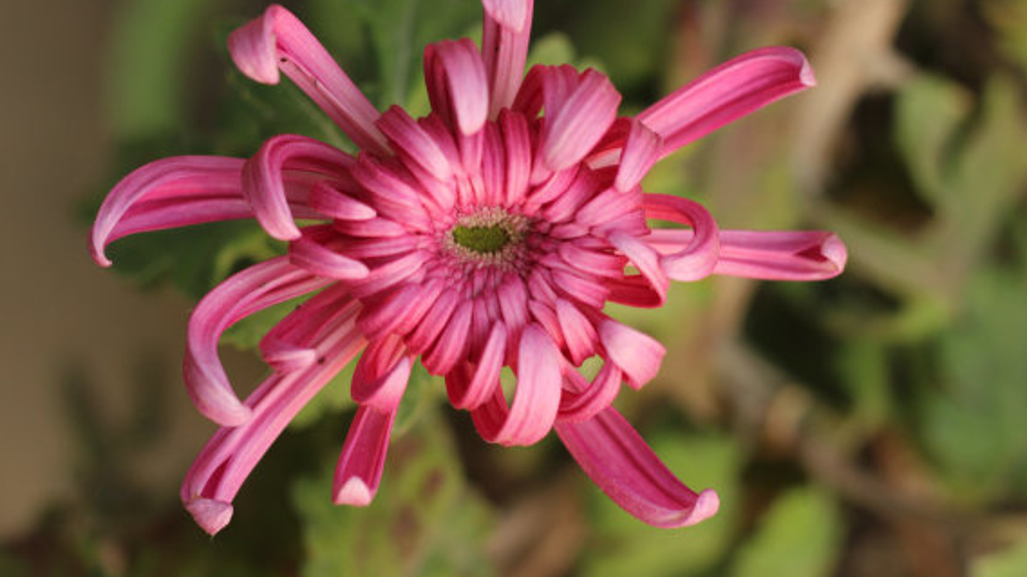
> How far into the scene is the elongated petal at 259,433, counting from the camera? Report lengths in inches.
6.7 in
